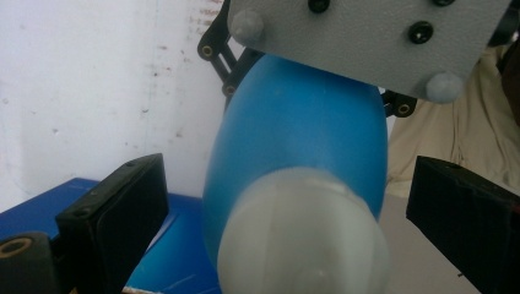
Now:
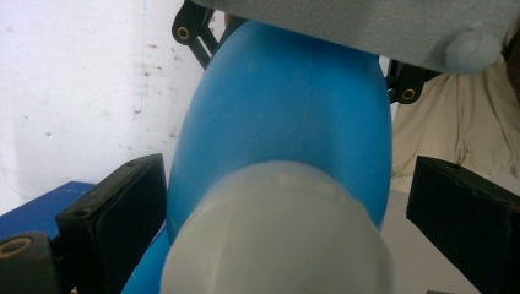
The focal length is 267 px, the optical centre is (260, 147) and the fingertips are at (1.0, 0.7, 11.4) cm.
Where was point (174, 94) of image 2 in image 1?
[182, 95]
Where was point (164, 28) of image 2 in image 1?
[175, 31]
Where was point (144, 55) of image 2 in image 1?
[154, 56]
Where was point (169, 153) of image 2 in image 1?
[174, 154]
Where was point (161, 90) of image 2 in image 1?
[169, 90]
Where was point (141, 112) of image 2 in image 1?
[149, 111]
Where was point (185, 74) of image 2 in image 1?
[194, 75]
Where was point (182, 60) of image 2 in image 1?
[190, 62]
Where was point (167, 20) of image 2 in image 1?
[178, 23]
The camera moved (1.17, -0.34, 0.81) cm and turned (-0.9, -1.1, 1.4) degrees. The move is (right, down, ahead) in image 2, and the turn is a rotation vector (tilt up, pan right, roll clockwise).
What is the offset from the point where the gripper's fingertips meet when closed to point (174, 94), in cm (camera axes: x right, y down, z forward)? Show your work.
Match in image 1: (182, 95)
Lens distortion: small
Corrected for the turn = (182, 95) rotated by (0.9, 1.1, -1.4) degrees = (186, 93)
Disparity in x = 186 - 174 = 12 px
Pixels from centre = 186 - 260 = -74 px
Depth = (focal length * move right - pixels from centre * move ahead) / disparity = (267 * 1.17 - (-74) * 0.81) / 12 = (312.39 - (-59.94)) / 12 = 372.33 / 12 = 31.0 cm
Right of the camera = (x - centre x) * depth / focal length = (174 - 260) * 31.0 / 267 = -10.0 cm
Down from the camera = (y - centre y) * depth / focal length = (94 - 147) * 31.0 / 267 = -6.2 cm
From the fingertips = (right, down, depth) - fingertips = (-10.0, -6.2, 31.0) - (1.0, 0.7, 11.4) = (-11.0, -6.9, 19.6) cm
Between the fingers? no
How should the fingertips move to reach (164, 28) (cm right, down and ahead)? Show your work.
Match in image 1: (175, 31)
Lens distortion: small
Corrected for the turn = (175, 31) rotated by (0.9, 1.1, -1.4) degrees = (177, 29)
Disparity in x = 177 - 164 = 13 px
Pixels from centre = 177 - 260 = -83 px
Depth = (focal length * move right - pixels from centre * move ahead) / disparity = (267 * 1.17 - (-83) * 0.81) / 13 = (312.39 - (-67.23)) / 13 = 379.62 / 13 = 29.2 cm
Right of the camera = (x - centre x) * depth / focal length = (164 - 260) * 29.2 / 267 = -10.5 cm
Down from the camera = (y - centre y) * depth / focal length = (28 - 147) * 29.2 / 267 = -13.0 cm
From the fingertips = (right, down, depth) - fingertips = (-10.5, -13.0, 29.2) - (1.0, 0.7, 11.4) = (-11.5, -13.7, 17.8) cm
Between the fingers? no
